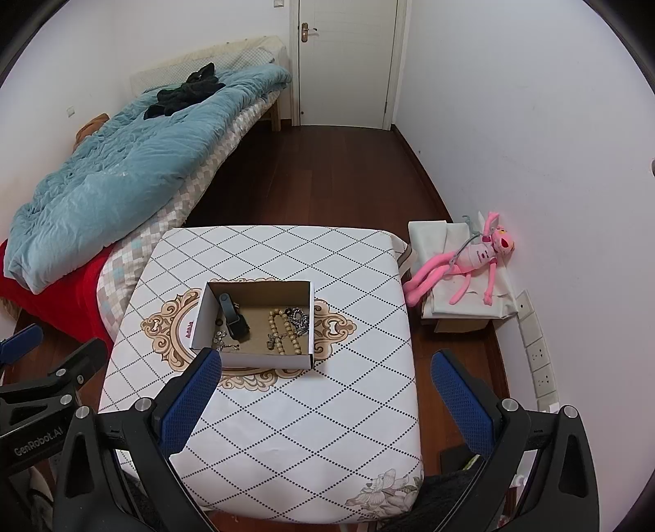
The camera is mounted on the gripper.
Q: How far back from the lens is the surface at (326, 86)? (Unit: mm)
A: Around 1700 millimeters.
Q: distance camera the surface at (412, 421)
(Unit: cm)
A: 31.6 centimeters from the camera.
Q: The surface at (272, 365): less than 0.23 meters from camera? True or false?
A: false
